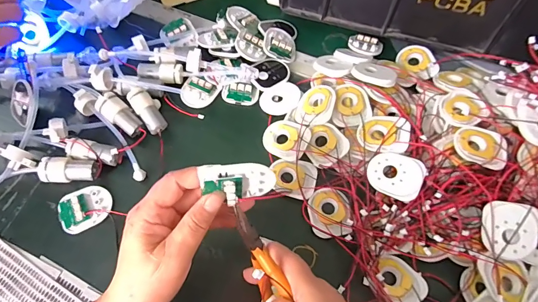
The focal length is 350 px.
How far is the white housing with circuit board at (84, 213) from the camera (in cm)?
41.4
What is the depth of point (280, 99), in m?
0.471
